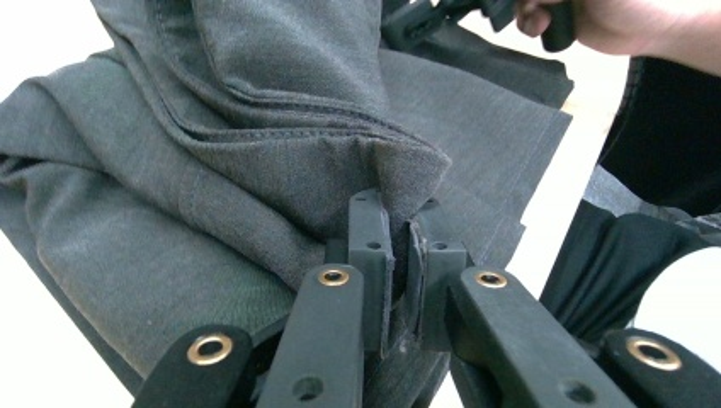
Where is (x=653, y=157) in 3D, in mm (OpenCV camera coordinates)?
(846, -136, 1055)

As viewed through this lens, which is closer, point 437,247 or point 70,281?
point 437,247

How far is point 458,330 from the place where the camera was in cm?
7.2

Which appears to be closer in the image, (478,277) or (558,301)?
(478,277)

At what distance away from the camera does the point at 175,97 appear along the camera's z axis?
5.25 inches

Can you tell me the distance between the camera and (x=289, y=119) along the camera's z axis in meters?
0.12

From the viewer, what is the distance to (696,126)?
0.95m

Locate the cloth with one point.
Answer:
(255, 128)

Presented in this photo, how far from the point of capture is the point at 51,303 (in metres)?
0.14

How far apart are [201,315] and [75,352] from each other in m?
0.07

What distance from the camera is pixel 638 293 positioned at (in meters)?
0.30

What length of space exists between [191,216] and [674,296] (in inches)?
12.71

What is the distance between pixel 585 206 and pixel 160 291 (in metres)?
0.38

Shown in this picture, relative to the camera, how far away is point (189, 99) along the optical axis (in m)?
0.13

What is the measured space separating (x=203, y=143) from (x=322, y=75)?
1.80 inches

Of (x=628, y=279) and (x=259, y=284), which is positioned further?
(x=628, y=279)

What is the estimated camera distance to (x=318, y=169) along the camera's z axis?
0.11 metres

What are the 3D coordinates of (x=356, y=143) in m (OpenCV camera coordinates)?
(-0.001, -0.018, 0.107)
